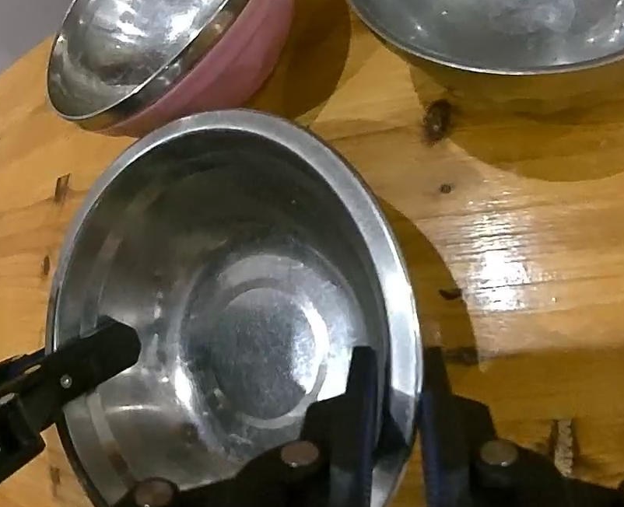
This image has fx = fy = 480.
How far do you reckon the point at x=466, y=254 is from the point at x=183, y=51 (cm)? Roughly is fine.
11

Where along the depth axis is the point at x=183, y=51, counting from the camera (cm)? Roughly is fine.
14

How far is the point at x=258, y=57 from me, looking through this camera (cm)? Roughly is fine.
16

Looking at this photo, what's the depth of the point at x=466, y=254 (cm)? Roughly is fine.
15

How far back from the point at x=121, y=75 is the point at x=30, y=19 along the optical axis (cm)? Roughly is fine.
82

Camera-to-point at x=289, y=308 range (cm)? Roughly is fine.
17

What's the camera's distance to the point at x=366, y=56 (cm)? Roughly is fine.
18

